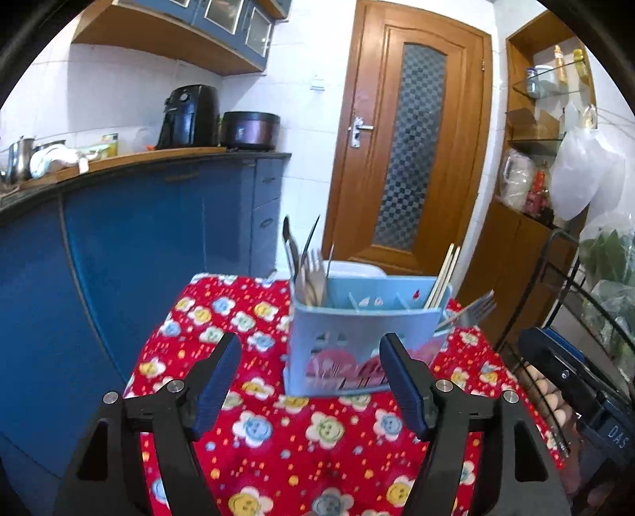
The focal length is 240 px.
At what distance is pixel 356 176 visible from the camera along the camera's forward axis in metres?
1.283

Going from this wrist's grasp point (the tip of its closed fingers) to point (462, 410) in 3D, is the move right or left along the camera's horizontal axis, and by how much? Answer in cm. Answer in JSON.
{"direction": "right", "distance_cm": 4.9}

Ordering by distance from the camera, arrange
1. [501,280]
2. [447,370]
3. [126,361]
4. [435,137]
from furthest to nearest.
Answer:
[435,137] → [501,280] → [126,361] → [447,370]

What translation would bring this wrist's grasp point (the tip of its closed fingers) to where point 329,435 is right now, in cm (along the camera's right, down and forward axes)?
(1.7, 13.4, 8.2)

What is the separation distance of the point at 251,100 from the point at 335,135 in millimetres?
581

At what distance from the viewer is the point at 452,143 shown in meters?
1.079

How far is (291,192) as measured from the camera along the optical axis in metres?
1.430

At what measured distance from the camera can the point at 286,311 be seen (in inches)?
16.11

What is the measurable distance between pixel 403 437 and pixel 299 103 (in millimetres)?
1514

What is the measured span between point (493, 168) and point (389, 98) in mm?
713

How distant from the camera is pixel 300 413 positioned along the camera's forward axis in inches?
9.04

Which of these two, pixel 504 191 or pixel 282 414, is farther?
pixel 504 191

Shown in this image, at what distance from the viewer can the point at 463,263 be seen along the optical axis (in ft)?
4.392

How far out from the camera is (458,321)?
250 millimetres

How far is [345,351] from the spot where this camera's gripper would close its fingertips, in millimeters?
105

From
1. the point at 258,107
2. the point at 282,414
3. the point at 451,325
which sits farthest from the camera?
the point at 258,107

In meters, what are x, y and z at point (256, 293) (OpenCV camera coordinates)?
(-0.101, 0.040, 0.436)

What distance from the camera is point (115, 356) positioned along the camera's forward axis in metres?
0.437

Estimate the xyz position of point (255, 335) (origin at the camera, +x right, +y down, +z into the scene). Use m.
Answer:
(-0.086, 0.095, 0.351)

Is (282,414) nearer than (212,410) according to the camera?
No

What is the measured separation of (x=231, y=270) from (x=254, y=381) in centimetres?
81.7

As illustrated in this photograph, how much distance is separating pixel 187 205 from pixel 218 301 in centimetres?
39.3

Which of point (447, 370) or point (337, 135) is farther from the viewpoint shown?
point (337, 135)

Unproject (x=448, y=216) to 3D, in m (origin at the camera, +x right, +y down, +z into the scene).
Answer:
(0.800, -0.328, 1.267)

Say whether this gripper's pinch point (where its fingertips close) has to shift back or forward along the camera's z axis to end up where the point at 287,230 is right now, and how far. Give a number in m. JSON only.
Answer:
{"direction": "forward", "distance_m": 0.097}

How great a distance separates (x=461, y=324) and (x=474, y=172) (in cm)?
132.0

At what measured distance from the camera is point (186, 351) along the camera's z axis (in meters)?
0.297
